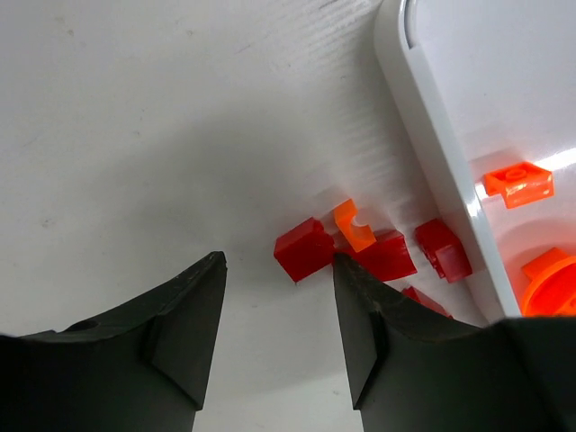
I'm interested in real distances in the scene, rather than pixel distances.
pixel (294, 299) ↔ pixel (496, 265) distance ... 0.09 meters.
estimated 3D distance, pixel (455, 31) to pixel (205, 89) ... 0.09 meters.
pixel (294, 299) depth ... 0.17 meters.
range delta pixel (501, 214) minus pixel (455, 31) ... 0.02 meters.
